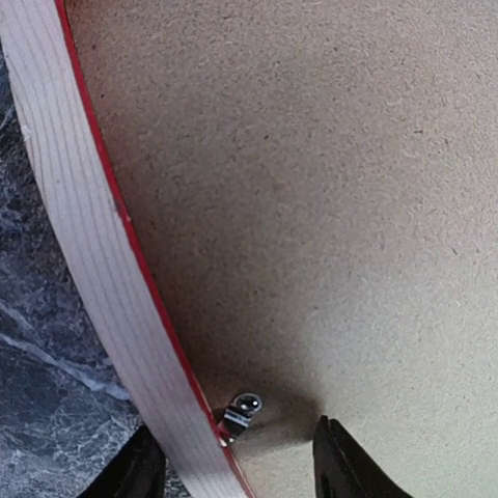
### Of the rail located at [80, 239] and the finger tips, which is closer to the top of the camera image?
the rail located at [80, 239]

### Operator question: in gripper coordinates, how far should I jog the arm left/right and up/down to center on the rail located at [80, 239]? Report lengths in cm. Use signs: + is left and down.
[3.7, -5.8]

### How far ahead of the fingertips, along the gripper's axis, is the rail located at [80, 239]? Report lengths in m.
0.008

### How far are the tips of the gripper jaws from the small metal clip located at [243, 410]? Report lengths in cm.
0.9

